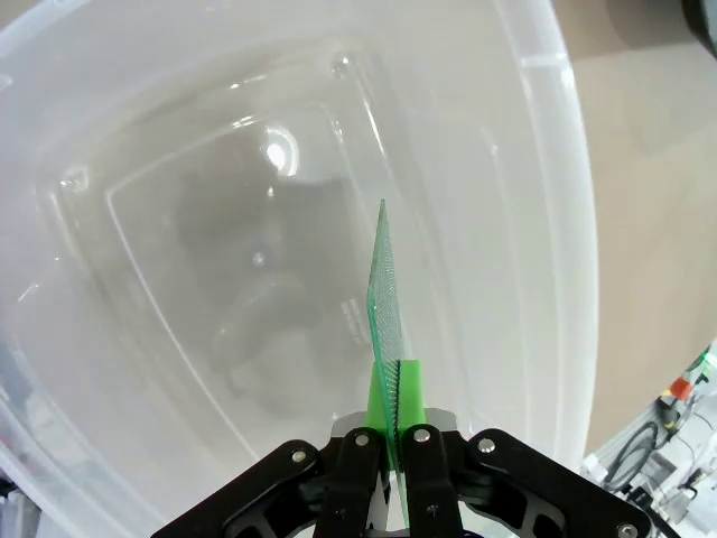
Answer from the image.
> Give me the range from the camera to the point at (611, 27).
I'd say 21.2 centimeters.
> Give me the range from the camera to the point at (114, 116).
I'd say 15.0 centimeters.
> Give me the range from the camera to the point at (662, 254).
I'd say 31.3 centimeters.
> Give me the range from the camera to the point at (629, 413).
I'd say 40.3 centimeters.
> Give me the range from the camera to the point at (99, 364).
I'd say 18.5 centimeters.
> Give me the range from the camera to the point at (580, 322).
I'd say 13.8 centimeters.
